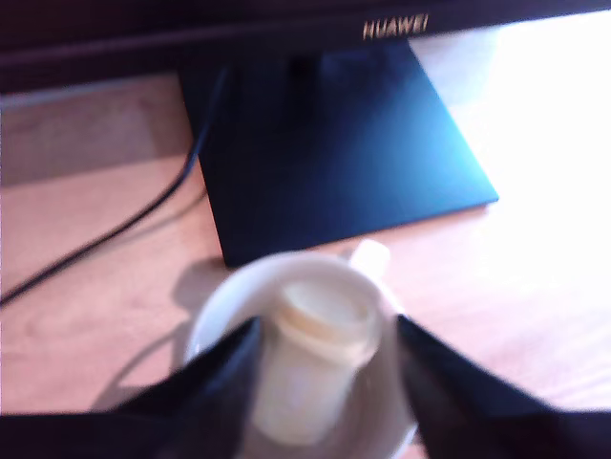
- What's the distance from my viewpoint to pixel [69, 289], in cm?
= 24.2
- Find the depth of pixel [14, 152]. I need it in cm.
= 28.6
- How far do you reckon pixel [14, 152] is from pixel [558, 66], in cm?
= 42.9
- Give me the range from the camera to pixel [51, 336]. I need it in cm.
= 22.8
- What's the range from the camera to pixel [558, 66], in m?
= 0.377
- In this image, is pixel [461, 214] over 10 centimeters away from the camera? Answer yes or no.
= yes
